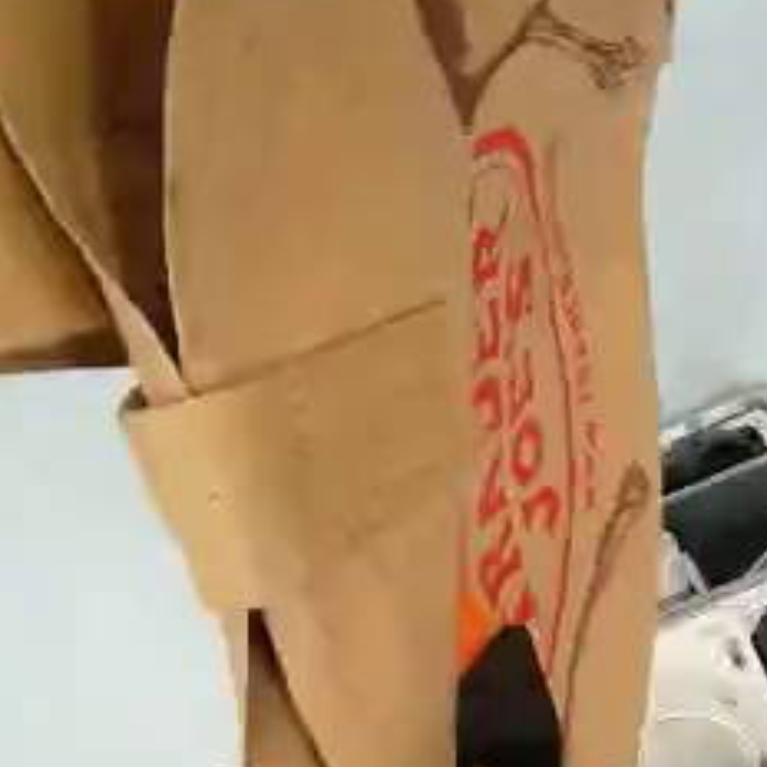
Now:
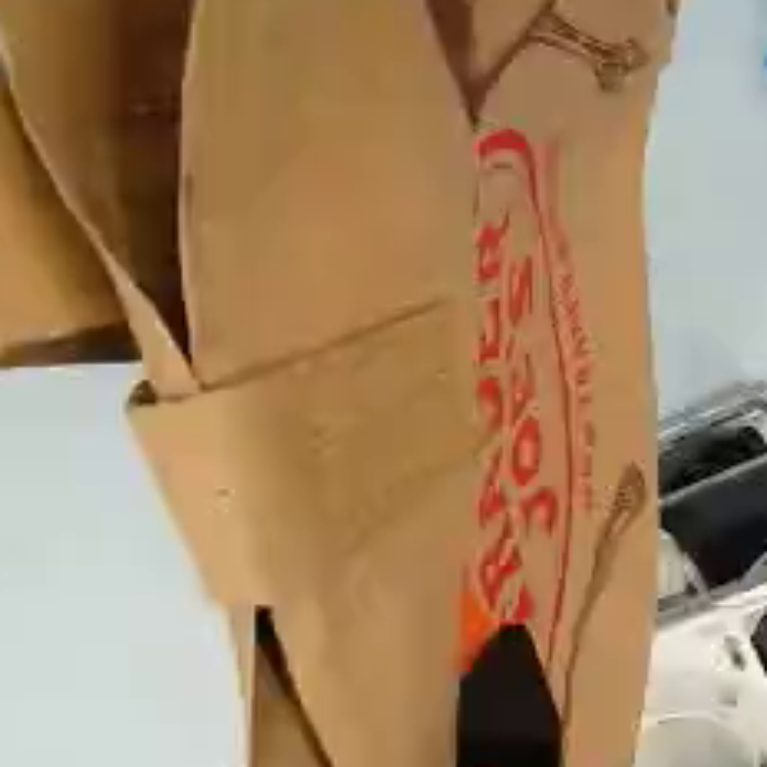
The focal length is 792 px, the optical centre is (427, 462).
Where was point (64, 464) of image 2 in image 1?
[38, 402]
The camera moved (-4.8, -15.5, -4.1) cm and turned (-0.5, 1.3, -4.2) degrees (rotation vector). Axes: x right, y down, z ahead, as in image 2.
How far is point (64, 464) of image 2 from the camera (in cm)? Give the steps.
In image 1: (38, 402)
Lens distortion: small
Corrected for the turn = (38, 402) rotated by (0.5, -1.3, 4.2) degrees = (21, 365)
Parallax in y = 365 - 464 = -99 px
Pixels from centre = 365 - 462 = -97 px
Depth = (focal length · move down - pixels from centre · move ahead) / parallax = (792 · (-15.5) - (-97) · (-4.1)) / (-99) = (-12276 - 397.7) / (-99) = -12673.7 / (-99) = 128.0 cm
